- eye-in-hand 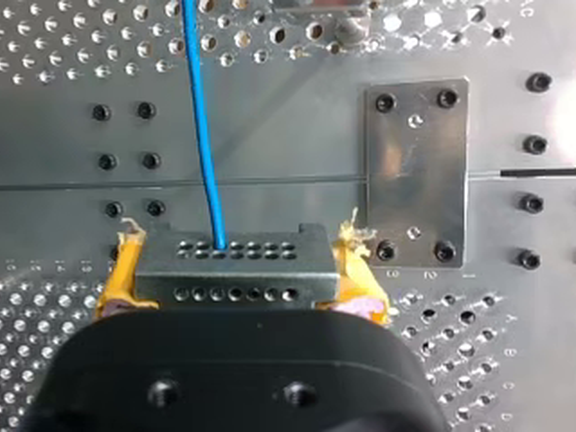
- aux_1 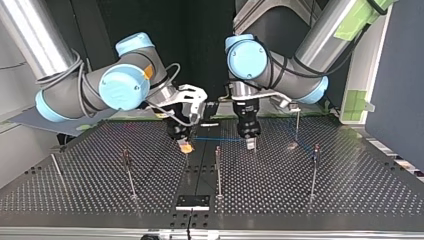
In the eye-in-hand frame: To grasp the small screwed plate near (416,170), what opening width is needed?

From the image, the width of the small screwed plate near (416,170) is estimated at 5.1 centimetres.

